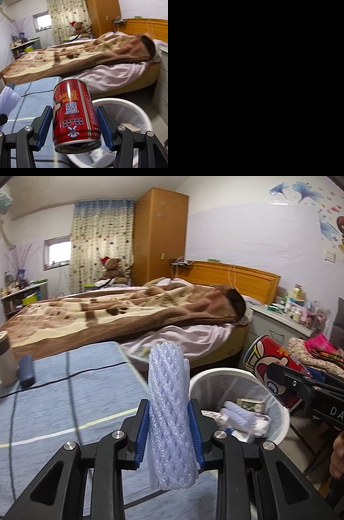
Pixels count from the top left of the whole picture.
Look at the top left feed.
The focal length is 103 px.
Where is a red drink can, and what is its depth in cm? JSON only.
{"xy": [75, 116], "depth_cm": 9.1}
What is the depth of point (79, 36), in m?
2.348
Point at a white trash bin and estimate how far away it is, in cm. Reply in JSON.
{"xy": [134, 105], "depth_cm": 26.9}
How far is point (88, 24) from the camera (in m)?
2.347
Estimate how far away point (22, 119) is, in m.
0.320
